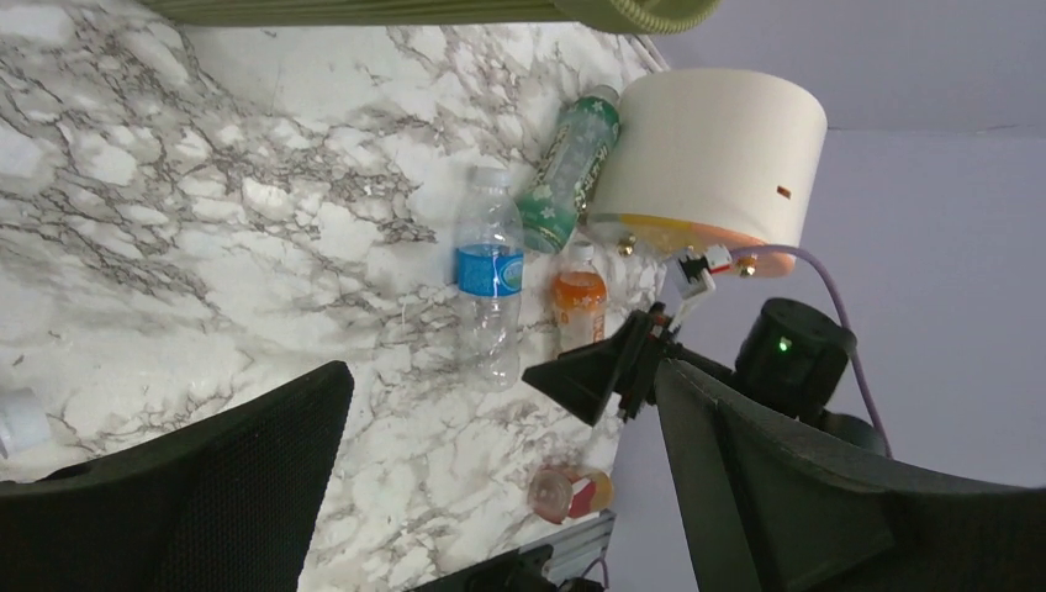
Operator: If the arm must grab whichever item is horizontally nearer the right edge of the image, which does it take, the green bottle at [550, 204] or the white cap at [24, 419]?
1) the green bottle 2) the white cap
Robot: 1) the green bottle
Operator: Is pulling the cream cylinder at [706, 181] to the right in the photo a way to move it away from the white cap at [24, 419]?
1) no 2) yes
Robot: 2) yes
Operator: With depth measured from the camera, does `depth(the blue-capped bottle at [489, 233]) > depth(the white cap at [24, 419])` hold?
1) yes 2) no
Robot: 1) yes
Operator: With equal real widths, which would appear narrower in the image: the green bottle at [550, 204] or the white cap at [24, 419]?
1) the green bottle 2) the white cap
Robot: 1) the green bottle
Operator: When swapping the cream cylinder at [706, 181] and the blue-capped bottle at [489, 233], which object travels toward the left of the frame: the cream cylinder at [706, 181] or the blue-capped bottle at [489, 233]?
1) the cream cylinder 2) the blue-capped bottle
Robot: 1) the cream cylinder
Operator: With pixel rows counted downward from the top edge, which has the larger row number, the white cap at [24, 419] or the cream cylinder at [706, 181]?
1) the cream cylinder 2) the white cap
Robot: 2) the white cap
